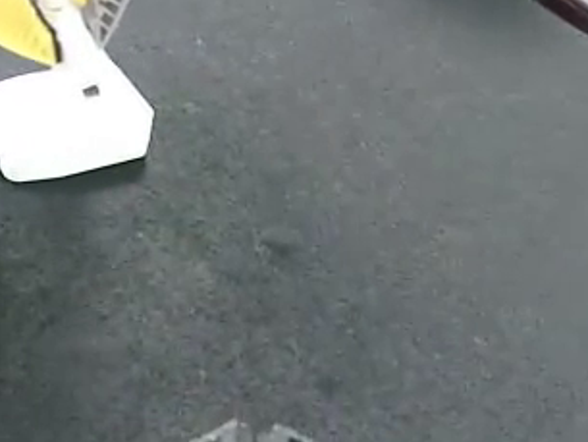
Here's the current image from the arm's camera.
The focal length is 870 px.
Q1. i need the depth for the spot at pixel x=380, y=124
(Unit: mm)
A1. ~337 millimeters.

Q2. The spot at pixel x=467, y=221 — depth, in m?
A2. ~0.311 meters.

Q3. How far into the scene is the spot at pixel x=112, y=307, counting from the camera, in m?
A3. ~0.249 meters.

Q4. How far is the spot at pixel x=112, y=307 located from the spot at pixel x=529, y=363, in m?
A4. ~0.129 meters.

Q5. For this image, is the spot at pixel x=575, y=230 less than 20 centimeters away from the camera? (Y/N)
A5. N.

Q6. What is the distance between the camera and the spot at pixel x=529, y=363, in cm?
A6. ~27.1 centimeters.

